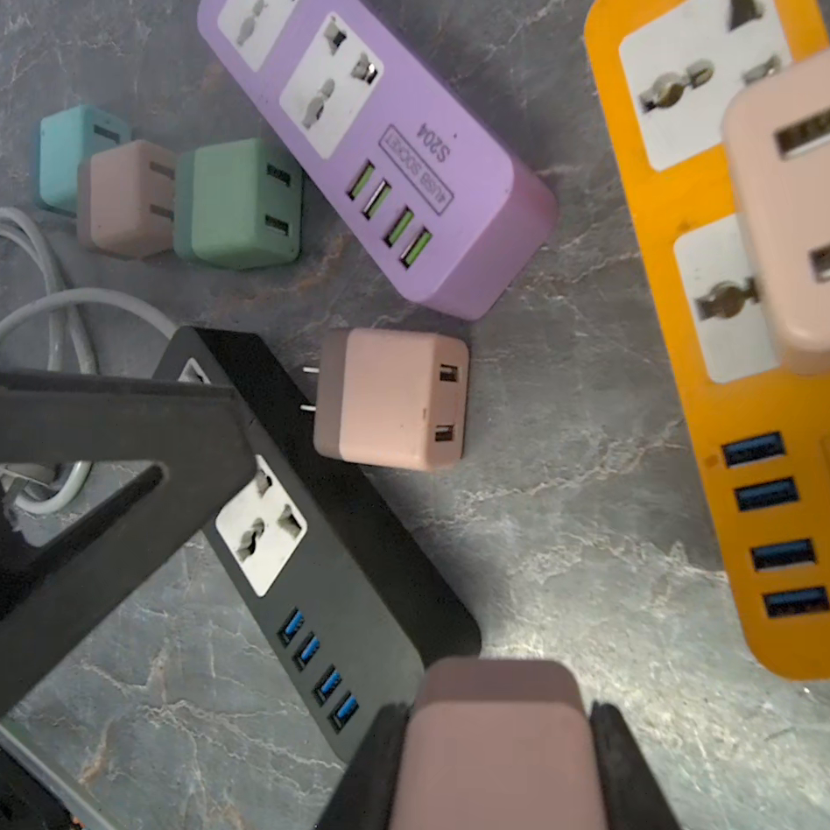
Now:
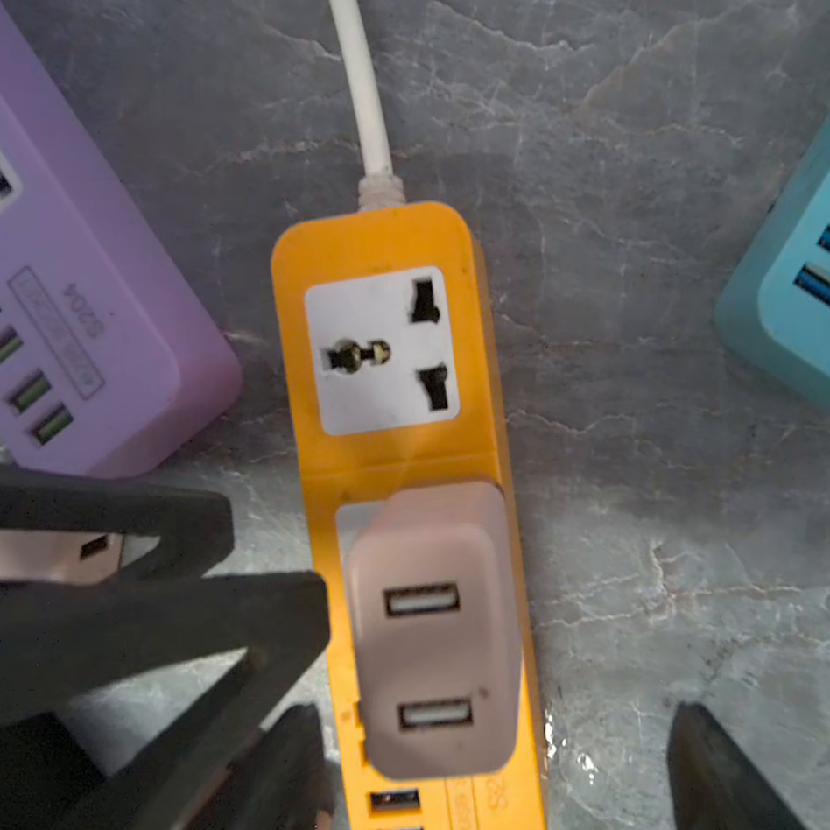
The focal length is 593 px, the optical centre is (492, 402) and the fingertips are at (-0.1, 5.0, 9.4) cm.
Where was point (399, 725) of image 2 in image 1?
[815, 277]
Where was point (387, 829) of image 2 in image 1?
[777, 592]
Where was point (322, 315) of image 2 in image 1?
[638, 62]
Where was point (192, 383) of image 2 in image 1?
[520, 185]
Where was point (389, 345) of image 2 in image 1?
[710, 61]
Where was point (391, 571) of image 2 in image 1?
[779, 112]
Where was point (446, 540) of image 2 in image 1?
out of view
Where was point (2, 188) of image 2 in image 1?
[370, 78]
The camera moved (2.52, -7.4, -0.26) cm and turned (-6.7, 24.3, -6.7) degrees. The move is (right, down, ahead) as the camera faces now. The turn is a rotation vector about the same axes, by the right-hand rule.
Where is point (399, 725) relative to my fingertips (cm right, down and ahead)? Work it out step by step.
Match in image 1: (815, 277)
Lens distortion: small
Corrected for the turn = (815, 277) rotated by (6.7, -24.3, 6.7) degrees = (555, 244)
Disparity in y = 244 − 725 = -481 px
Pixels from centre = 244 − 402 = -158 px
Depth = (focal length × move down − pixels from centre × move ahead) ÷ disparity = (593 × (-7.4) − (-158) × (-0.26)) ÷ (-481) = (-4388.2 − 41.08) ÷ (-481) = -4429.28 ÷ (-481) = 9.2 cm
Right of the camera ≈ -1.5 cm
Down from the camera ≈ 4.7 cm
Offset = (right, down, depth) − fingertips = (-1.5, 4.7, 9.2) − (-0.1, 5.0, 9.4) = (-1.4, -0.3, -0.2) cm
Between the fingers? yes
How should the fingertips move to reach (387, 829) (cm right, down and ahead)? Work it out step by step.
Match in image 1: (777, 592)
Lens distortion: small
Corrected for the turn = (777, 592) rotated by (6.7, -24.3, 6.7) degrees = (486, 518)
Disparity in y = 518 − 829 = -311 px
Pixels from centre = 518 − 402 = 116 px
Depth = (focal length × move down − pixels from centre × move ahead) ÷ disparity = (593 × (-7.4) − 116 × (-0.26)) ÷ (-311) = (-4388.2 − (-30.16)) ÷ (-311) = -4358.04 ÷ (-311) = 14.0 cm
Right of the camera ≈ -2.5 cm
Down from the camera ≈ 9.5 cm
Offset = (right, down, depth) − fingertips = (-2.5, 9.5, 14.0) − (-0.1, 5.0, 9.4) = (-2.4, 4.5, 4.6) cm
Between the fingers? no
